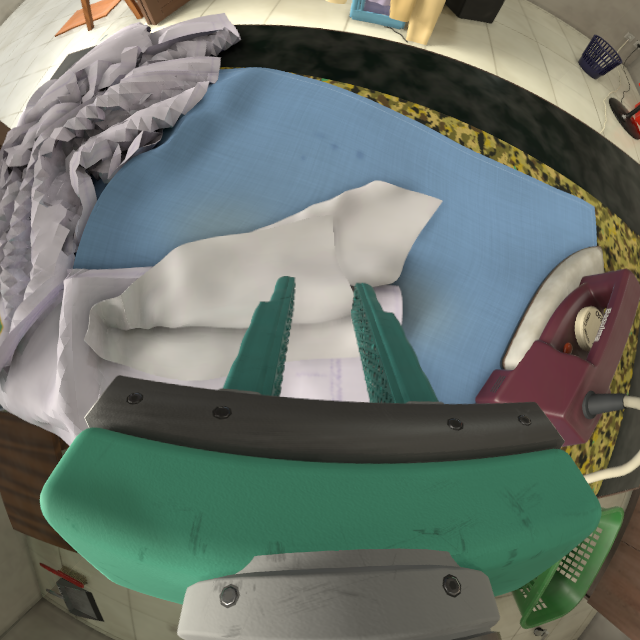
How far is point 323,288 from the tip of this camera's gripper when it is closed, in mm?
57

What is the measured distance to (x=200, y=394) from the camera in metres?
0.075

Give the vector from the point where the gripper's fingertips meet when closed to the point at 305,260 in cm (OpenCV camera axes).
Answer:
(-1.6, -3.9, 7.8)

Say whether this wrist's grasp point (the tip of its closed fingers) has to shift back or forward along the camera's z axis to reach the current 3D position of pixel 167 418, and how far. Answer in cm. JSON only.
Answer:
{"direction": "back", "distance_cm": 14.2}

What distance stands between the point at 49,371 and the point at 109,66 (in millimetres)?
410

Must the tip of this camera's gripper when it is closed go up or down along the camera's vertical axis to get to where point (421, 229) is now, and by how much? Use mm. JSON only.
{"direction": "up", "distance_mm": 76}

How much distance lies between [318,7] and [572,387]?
192.8 centimetres

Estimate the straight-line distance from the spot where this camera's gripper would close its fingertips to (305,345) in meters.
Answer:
0.088

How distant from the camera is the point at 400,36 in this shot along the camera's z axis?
1076mm

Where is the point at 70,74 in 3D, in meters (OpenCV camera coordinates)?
(-0.357, -0.352, 0.250)

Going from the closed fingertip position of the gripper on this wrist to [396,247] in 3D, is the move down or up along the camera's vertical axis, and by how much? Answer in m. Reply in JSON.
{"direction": "up", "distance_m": 0.055}

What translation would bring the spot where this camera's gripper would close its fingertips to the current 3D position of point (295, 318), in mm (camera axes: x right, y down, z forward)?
(-23, 14, 59)

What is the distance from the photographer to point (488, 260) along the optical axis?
0.993ft

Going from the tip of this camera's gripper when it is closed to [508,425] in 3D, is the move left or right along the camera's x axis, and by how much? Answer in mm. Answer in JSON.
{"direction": "right", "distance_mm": 49}

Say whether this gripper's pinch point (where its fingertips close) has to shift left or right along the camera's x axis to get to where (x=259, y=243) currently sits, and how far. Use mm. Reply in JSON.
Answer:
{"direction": "left", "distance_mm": 59}

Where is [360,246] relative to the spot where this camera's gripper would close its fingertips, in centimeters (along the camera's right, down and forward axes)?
(3.6, -5.5, 8.8)

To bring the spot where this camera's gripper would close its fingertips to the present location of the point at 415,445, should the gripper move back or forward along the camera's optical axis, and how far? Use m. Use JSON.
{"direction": "back", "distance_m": 0.141}

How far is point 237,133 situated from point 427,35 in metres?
1.497

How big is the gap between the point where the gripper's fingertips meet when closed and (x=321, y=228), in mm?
109

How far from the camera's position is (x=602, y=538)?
715 mm
